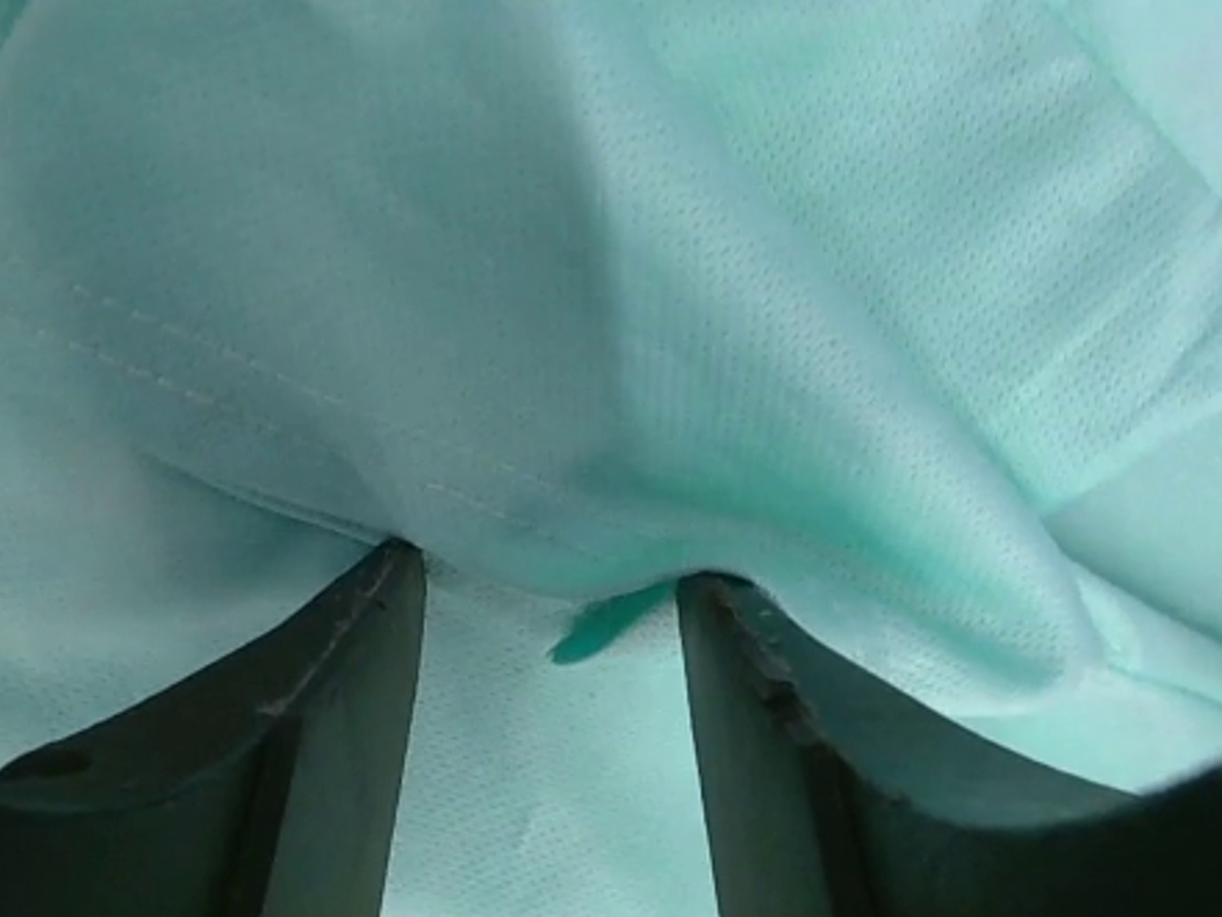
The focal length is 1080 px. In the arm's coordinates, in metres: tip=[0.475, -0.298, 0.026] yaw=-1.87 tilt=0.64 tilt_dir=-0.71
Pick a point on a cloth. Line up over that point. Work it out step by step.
Cloth: at (874, 192)
Where the gripper would land: (538, 567)
Offset right in the picture ~ 0.049 m
Offset up in the picture ~ 0.052 m
Picture right, in the arm's axes = (cos(yaw), sin(yaw)) = (cos(-1.87), sin(-1.87)) = (-0.295, -0.956)
Picture up, in the arm's axes = (-sin(yaw), cos(yaw)) = (0.956, -0.295)
Move = offset right * picture right + offset up * picture up = 0.049 * (-0.295, -0.956) + 0.052 * (0.956, -0.295) = (0.035, -0.062) m
New position = tip + move = (0.475, -0.298) + (0.035, -0.062) = (0.510, -0.360) m
Distance to move = sqrt(0.035**2 + (-0.062)**2) = 0.071 m
Lined up before the move (within 0.02 m)? 0.071 >= 0.02, so no
